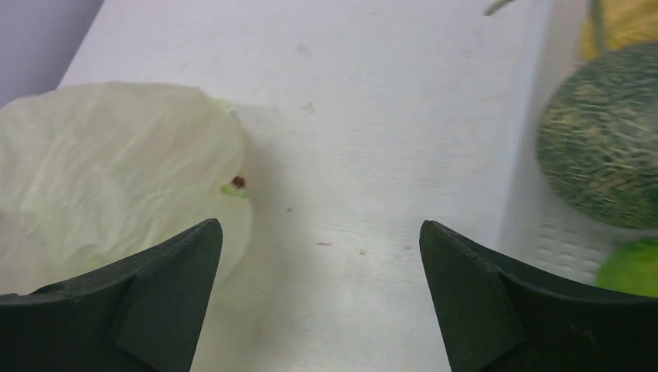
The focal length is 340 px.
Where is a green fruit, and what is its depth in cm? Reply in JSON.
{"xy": [597, 132], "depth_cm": 19.2}
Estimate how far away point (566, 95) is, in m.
0.214
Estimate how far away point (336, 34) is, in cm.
43.4
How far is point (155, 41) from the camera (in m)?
0.560
